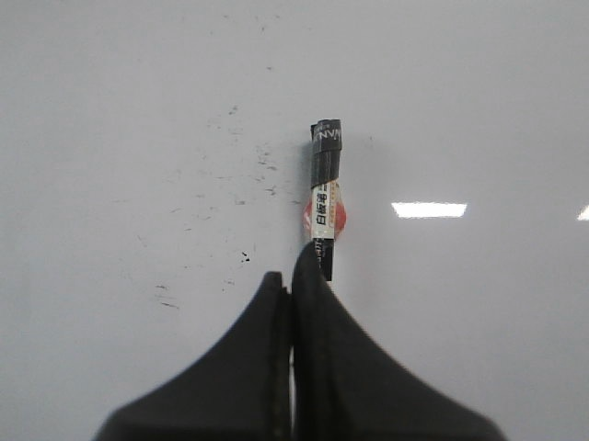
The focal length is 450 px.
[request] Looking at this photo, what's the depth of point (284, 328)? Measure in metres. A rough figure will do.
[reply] 0.11 m
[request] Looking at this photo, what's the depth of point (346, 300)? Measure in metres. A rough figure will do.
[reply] 0.32 m
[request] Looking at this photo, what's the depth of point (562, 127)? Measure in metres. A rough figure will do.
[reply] 0.33 m
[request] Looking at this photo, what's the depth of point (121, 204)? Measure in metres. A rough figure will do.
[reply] 0.32 m
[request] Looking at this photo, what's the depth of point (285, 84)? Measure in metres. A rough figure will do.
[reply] 0.33 m
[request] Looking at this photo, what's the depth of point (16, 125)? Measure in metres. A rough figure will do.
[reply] 0.33 m
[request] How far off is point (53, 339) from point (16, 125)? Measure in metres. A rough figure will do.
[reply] 0.16 m
